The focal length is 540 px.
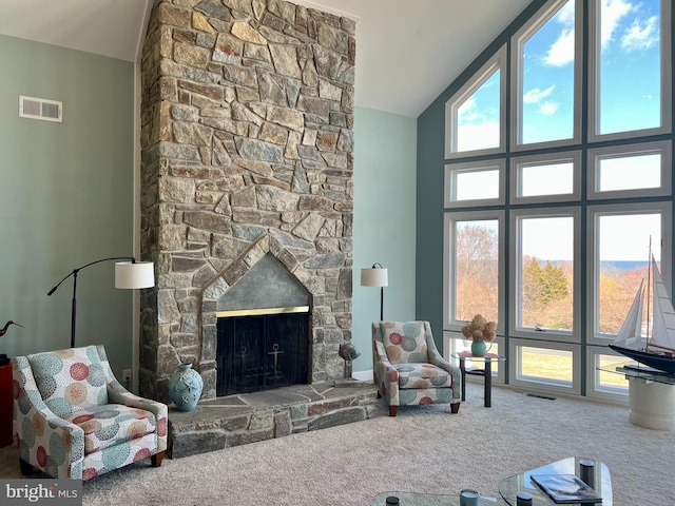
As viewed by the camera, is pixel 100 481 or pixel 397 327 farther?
pixel 397 327

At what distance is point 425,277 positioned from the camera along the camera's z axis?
24.5 feet

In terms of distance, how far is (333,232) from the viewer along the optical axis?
5.84 meters

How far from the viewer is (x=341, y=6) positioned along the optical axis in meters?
5.76

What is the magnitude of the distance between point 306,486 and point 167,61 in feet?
12.1

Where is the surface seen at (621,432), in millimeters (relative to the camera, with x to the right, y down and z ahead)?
(2641, 1671, 5000)

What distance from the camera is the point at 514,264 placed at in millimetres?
6695

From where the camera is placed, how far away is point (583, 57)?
20.5 ft

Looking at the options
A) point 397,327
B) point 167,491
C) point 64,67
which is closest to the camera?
point 167,491

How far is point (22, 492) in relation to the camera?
3.48m

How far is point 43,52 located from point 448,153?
190 inches

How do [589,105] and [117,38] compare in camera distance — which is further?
[589,105]

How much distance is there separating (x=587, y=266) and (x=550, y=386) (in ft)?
4.90

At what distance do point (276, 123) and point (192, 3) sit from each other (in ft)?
4.29

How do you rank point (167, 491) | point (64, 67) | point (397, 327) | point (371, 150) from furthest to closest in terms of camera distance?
point (371, 150)
point (397, 327)
point (64, 67)
point (167, 491)

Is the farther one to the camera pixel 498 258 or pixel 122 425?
pixel 498 258

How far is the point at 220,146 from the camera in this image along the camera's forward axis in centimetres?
506

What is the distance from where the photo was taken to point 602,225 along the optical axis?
244 inches

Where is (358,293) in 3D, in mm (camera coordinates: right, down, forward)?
(265, 523, 6930)

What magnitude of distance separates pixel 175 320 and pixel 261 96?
7.60 ft

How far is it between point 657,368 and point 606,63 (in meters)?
3.40

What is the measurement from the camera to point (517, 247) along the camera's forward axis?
22.0 ft

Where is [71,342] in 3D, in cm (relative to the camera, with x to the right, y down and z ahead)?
(-234, 78, 474)
